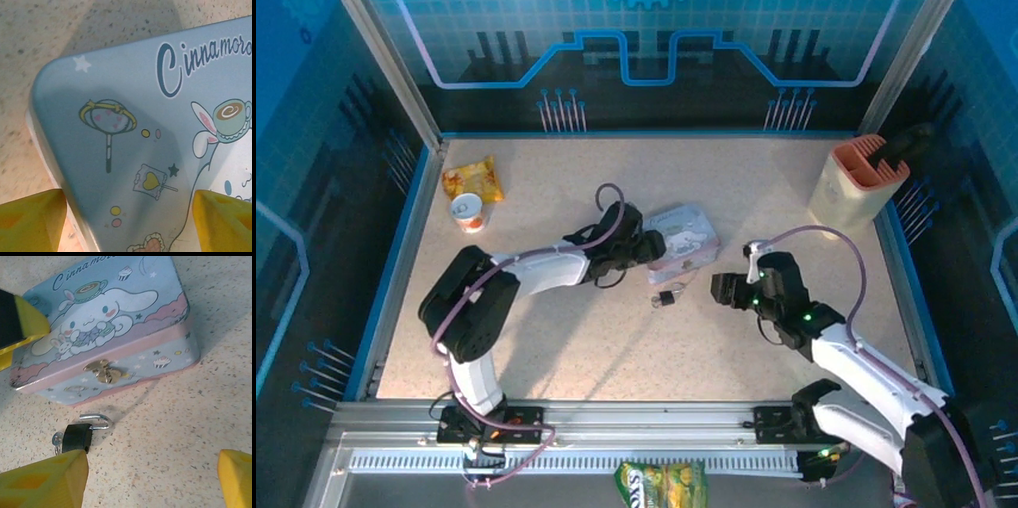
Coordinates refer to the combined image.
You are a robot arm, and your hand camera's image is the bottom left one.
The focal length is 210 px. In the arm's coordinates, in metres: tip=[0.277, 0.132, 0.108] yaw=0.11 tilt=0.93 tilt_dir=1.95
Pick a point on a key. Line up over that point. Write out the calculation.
Key: at (57, 439)
Spot straight below the gripper: (190, 468)
Offset right in the picture ≈ -0.144 m
Offset up in the picture ≈ 0.031 m
Picture right, in the arm's axes = (cos(yaw), sin(yaw)) = (cos(0.11), sin(0.11)) = (0.994, 0.110)
Picture up, in the arm's axes = (-sin(yaw), cos(yaw)) = (-0.110, 0.994)
Move = offset right × picture right + offset up × picture up = -0.144 × (0.994, 0.110) + 0.031 × (-0.110, 0.994) = (-0.147, 0.015) m
Target = tip + move = (0.277, 0.132) + (-0.147, 0.015) = (0.130, 0.147) m
Distance to move = √((-0.147)² + 0.015²) = 0.148 m
Lined up already (within 0.02 m)? 0.148 ≥ 0.02, so no
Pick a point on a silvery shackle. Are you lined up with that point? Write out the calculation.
Silvery shackle: at (101, 418)
Spot straight below the gripper: (190, 468)
Offset right in the picture ≈ -0.081 m
Offset up in the picture ≈ 0.047 m
Picture right, in the arm's axes = (cos(yaw), sin(yaw)) = (cos(0.11), sin(0.11)) = (0.994, 0.110)
Picture up, in the arm's axes = (-sin(yaw), cos(yaw)) = (-0.110, 0.994)
Move = offset right × picture right + offset up × picture up = -0.081 × (0.994, 0.110) + 0.047 × (-0.110, 0.994) = (-0.086, 0.038) m
Target = tip + move = (0.277, 0.132) + (-0.086, 0.038) = (0.191, 0.170) m
Distance to move = √((-0.086)² + 0.038²) = 0.094 m
Lined up (within 0.02 m)? 0.094 ≥ 0.02, so no
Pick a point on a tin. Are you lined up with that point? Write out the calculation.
Tin: at (112, 319)
Spot straight below the gripper: (190, 468)
Offset right in the picture ≈ -0.041 m
Offset up in the picture ≈ 0.112 m
Picture right, in the arm's axes = (cos(yaw), sin(yaw)) = (cos(0.11), sin(0.11)) = (0.994, 0.110)
Picture up, in the arm's axes = (-sin(yaw), cos(yaw)) = (-0.110, 0.994)
Move = offset right × picture right + offset up × picture up = -0.041 × (0.994, 0.110) + 0.112 × (-0.110, 0.994) = (-0.053, 0.107) m
Target = tip + move = (0.277, 0.132) + (-0.053, 0.107) = (0.224, 0.239) m
Distance to move = √((-0.053)² + 0.107²) = 0.119 m
Lined up (within 0.02 m)? 0.119 ≥ 0.02, so no
